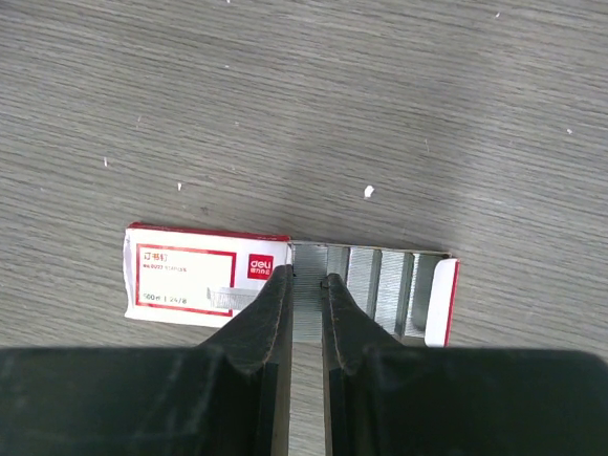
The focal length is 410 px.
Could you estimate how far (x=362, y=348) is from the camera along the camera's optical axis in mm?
79

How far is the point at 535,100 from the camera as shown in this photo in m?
0.158

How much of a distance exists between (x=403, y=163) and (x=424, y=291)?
54 mm

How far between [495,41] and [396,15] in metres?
0.040

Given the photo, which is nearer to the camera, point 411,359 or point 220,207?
point 411,359

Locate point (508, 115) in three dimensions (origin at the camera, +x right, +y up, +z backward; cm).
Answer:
(8.1, 4.4, -15.9)

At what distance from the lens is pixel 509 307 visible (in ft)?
0.547

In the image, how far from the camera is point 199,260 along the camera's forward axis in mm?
168

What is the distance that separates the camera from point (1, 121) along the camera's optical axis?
0.184 m

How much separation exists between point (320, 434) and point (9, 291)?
0.157 m

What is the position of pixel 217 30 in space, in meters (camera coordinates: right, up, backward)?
(-0.035, 0.081, -0.169)

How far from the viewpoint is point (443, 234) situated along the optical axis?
167 mm

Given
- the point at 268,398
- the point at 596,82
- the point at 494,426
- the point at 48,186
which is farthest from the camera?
the point at 48,186

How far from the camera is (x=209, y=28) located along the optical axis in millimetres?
170

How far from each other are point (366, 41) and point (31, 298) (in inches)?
7.36

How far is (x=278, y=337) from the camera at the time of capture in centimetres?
8.7

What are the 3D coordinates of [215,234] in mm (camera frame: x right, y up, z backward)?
(-36, -3, -170)

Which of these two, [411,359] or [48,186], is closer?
[411,359]

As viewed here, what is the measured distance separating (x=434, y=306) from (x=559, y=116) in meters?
0.089

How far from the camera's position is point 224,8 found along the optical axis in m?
0.168

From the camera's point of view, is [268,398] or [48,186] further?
[48,186]

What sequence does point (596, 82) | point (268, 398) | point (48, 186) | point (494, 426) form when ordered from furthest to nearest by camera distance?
1. point (48, 186)
2. point (596, 82)
3. point (268, 398)
4. point (494, 426)

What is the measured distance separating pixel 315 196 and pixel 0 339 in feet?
0.537
